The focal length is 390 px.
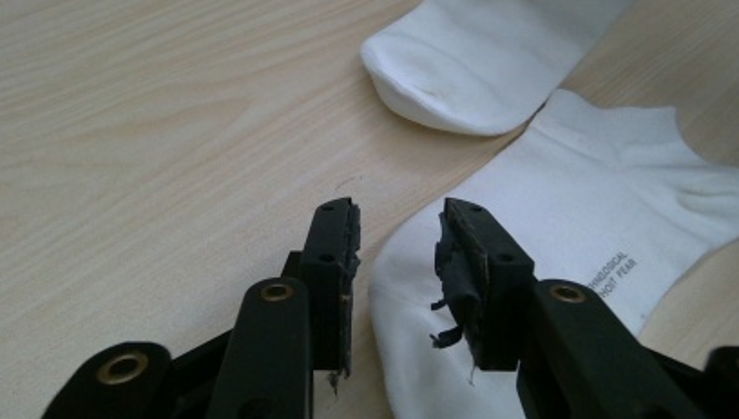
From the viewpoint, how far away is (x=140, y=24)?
19.1cm

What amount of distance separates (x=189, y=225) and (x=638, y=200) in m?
0.182

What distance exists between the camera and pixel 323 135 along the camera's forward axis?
16.9cm

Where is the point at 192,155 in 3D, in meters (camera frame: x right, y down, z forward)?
(-0.071, -0.022, 0.157)

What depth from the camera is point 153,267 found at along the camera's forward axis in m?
0.133

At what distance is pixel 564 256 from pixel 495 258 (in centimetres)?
9.1

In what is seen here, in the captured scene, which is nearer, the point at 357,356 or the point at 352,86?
the point at 357,356

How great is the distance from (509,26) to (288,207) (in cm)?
16.7

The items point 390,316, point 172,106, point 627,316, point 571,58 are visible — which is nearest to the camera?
point 390,316

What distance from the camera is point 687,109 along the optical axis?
0.668ft

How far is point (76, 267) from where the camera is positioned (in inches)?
5.11

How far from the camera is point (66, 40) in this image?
0.180 metres

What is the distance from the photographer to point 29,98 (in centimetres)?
16.2

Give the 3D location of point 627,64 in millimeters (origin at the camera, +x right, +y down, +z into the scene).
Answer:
(142, -80, 217)

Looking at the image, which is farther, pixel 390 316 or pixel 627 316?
pixel 627 316

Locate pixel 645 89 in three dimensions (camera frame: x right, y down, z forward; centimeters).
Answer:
(14.5, -6.3, 20.8)

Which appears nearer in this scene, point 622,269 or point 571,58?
point 622,269

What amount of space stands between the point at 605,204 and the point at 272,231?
13.7cm

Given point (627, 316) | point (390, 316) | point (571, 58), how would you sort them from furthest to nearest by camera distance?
point (571, 58)
point (627, 316)
point (390, 316)

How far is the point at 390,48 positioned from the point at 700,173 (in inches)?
5.98

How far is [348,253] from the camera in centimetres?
8.6

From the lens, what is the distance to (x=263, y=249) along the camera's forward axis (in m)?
0.140

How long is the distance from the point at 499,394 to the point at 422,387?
26mm
